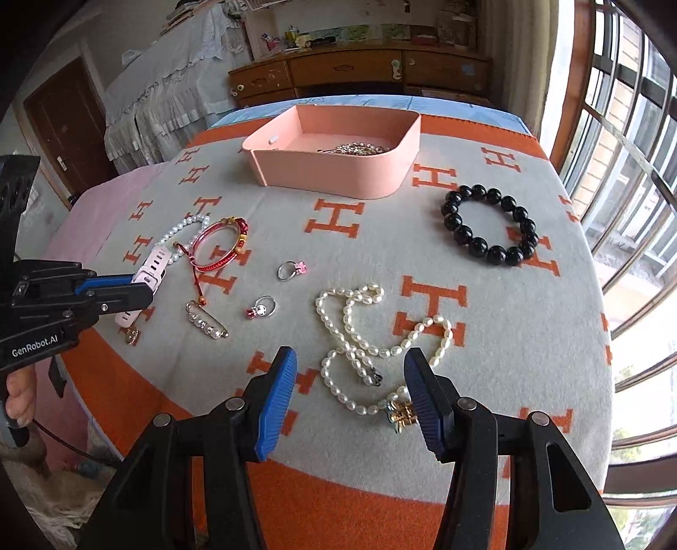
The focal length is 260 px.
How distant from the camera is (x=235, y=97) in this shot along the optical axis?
104.4 cm

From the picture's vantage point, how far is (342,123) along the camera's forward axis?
291 mm

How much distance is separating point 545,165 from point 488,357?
29.2cm

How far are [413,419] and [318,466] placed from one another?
60 mm

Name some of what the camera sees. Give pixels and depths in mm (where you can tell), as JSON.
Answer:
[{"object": "small gold charm", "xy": [132, 335], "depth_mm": 184}, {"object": "gold pendant", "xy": [400, 415], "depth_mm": 124}, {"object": "watch", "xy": [155, 265]}, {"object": "long pearl necklace", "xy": [351, 334]}]

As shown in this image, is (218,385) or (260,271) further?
(260,271)

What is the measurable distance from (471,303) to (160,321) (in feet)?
0.841

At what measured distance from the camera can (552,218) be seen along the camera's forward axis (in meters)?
0.194

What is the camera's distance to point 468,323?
0.516 ft

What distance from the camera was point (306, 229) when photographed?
0.219 metres

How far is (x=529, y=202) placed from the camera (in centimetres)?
20.8

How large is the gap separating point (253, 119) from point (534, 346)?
57.9 cm

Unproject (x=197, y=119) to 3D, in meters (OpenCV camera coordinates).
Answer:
(-0.839, -0.961, 1.042)

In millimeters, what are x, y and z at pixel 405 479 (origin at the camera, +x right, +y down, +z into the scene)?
(32, 104, 114)

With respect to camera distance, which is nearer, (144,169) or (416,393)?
(416,393)

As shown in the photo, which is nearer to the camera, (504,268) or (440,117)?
(504,268)

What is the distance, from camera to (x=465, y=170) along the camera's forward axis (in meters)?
0.241

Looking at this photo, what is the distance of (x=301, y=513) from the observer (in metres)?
0.108
